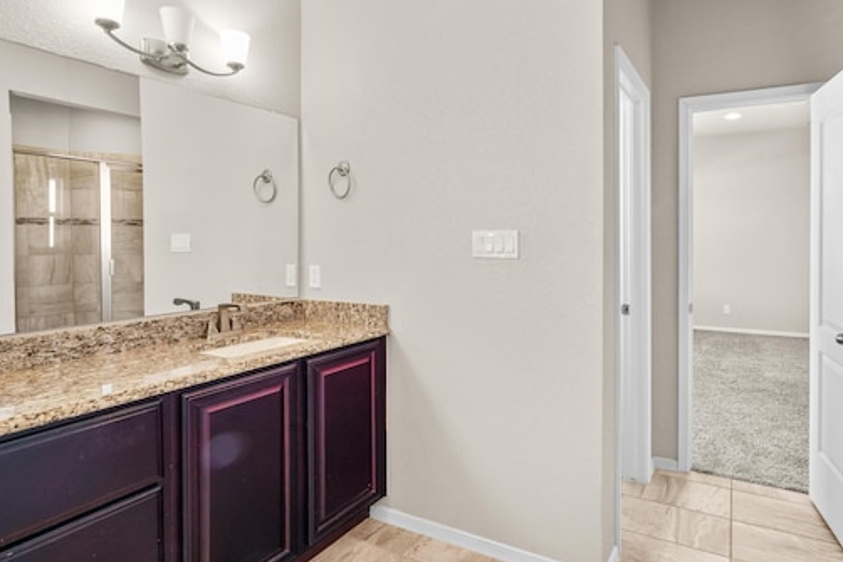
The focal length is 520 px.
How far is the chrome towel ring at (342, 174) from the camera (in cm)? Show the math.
Edges: (344, 161), (341, 200)
Actual span ≈ 19.4 cm
Apparent span = sqrt((344 - 341)^2 + (200 - 161)^2) = 39 px
Depth = focal length * actual span / apparent span = 520 * 19.4 / 39 = 258.7 cm
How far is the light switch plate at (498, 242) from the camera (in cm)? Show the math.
Edges: (471, 244), (519, 244)
Actual span ≈ 20.0 cm
Apparent span = 519 - 471 = 48 px
Depth = focal length * actual span / apparent span = 520 * 20.0 / 48 = 216.7 cm
